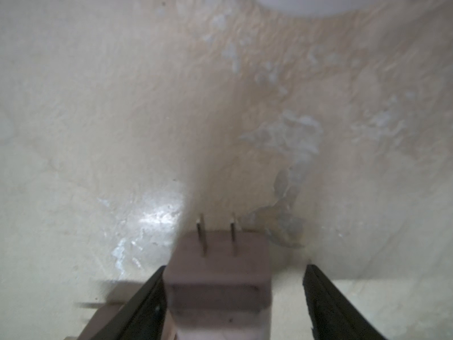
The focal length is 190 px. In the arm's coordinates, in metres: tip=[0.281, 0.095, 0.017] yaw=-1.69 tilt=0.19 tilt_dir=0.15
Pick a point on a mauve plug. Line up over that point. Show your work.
Mauve plug: pixel (222, 273)
Where the gripper would land: (239, 280)
Gap right in the picture ≈ -0.005 m
Gap up in the picture ≈ 0.020 m
Picture right, in the arm's axes = (cos(yaw), sin(yaw)) = (cos(-1.69), sin(-1.69)) = (-0.119, -0.993)
Picture up, in the arm's axes = (-sin(yaw), cos(yaw)) = (0.993, -0.119)
Move = gap right × picture right + gap up × picture up = -0.005 × (-0.119, -0.993) + 0.020 × (0.993, -0.119) = (0.020, 0.003) m
Target = tip + move = (0.281, 0.095) + (0.020, 0.003) = (0.301, 0.098) m
Distance to move = √(0.020² + 0.003²) = 0.02022 m
Lined up before the move (within 0.02 m)? 0.02022 ≥ 0.02, so no
